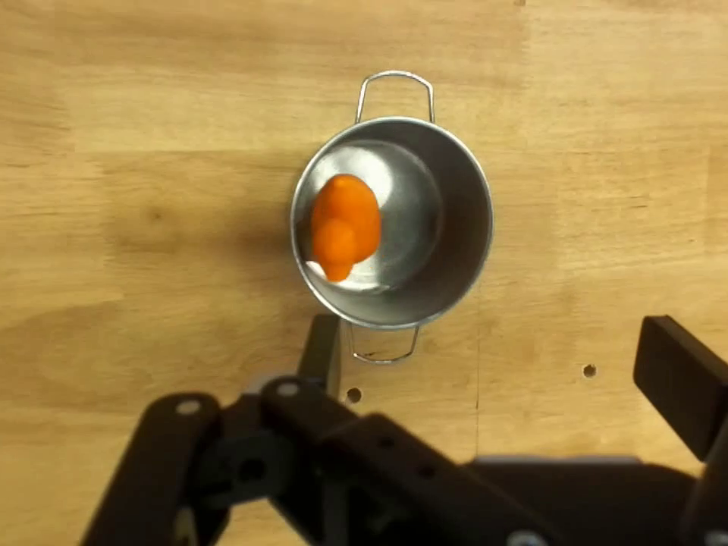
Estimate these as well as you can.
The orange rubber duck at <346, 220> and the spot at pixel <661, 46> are 233mm apart.
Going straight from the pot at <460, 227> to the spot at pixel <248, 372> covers 143mm.
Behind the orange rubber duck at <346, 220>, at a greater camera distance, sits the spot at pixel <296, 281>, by 66mm.
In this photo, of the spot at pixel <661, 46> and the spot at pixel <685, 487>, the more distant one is the spot at pixel <661, 46>.
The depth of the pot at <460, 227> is 297mm.
